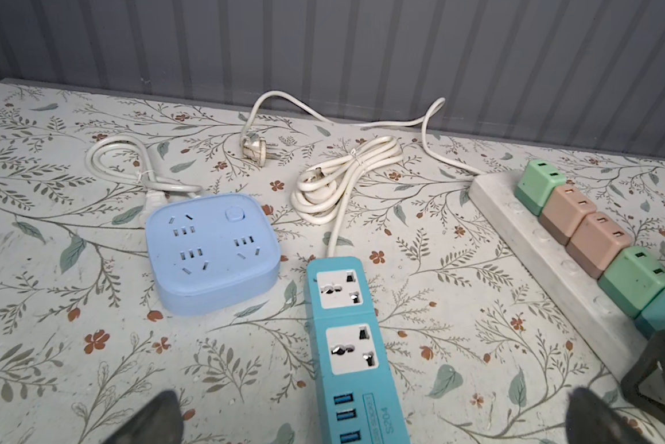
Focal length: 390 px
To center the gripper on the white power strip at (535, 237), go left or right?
right
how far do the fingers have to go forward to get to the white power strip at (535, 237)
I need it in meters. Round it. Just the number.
0.28
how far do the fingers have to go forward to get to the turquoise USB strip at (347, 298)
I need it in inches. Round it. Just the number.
7
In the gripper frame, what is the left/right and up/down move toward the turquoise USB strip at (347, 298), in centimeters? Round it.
left by 2 and down by 12
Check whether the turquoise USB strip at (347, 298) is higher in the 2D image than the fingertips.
yes
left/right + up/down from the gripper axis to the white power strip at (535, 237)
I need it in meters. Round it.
right by 0.18 and down by 0.14
